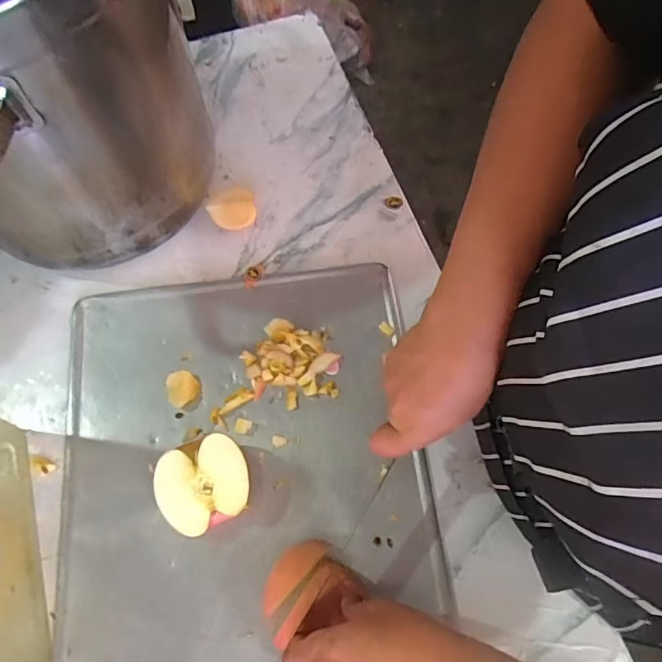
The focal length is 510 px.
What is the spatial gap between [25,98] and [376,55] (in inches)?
49.29

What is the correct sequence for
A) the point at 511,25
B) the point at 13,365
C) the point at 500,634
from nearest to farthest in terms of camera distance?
the point at 500,634
the point at 13,365
the point at 511,25

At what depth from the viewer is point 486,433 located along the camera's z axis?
409 millimetres

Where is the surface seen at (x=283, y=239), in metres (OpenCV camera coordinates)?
(-0.052, -0.102, 0.563)

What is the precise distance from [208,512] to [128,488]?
0.304 ft

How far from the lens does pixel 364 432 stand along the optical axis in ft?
1.569

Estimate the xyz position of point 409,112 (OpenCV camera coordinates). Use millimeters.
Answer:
(223, -621, 1438)

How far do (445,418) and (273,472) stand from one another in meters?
0.189

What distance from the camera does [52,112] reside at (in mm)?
404

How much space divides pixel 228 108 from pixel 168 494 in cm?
45.2

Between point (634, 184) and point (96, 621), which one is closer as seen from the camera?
point (634, 184)

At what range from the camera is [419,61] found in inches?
56.22

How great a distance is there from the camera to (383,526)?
17.71 inches

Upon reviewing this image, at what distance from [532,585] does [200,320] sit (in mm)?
393

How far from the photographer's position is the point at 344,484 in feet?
1.515

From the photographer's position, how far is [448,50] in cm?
141.6

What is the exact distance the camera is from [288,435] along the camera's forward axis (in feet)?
1.569

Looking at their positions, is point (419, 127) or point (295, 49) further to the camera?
point (419, 127)

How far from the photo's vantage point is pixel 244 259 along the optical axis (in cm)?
55.3

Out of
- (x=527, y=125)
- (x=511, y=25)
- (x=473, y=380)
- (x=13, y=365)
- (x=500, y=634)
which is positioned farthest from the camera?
(x=511, y=25)

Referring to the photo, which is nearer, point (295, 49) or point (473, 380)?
point (473, 380)

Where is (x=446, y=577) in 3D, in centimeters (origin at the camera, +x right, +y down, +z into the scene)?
(9.9, 21.2, 43.6)

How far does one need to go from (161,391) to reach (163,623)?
202 millimetres
